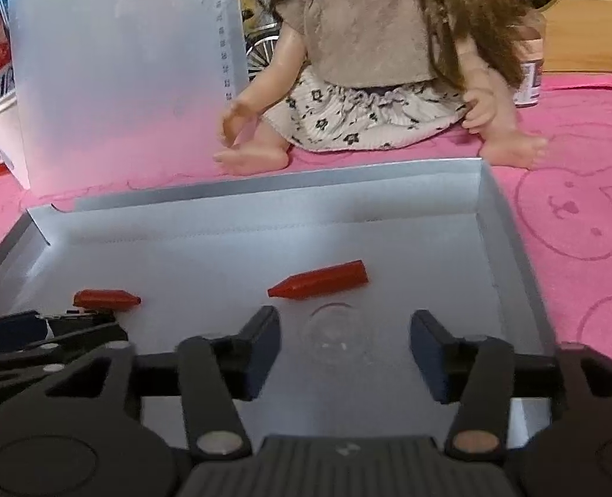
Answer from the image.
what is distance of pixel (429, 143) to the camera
0.279 meters

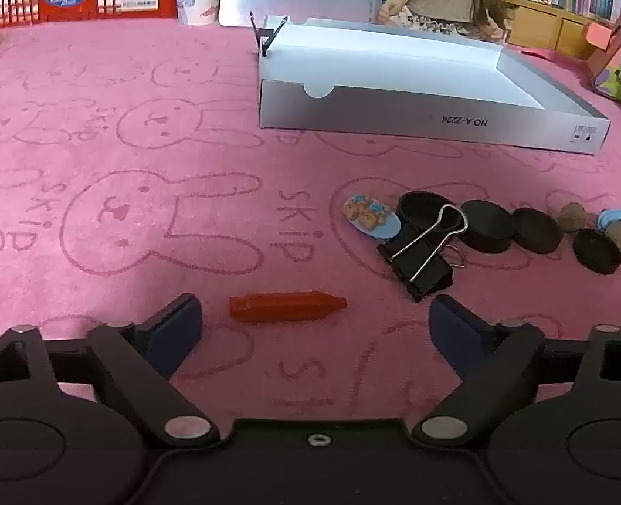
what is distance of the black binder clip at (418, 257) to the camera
0.195 meters

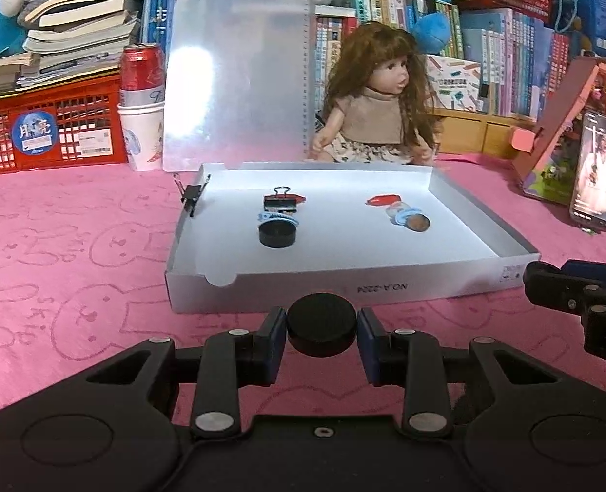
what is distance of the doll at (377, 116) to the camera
0.508 meters

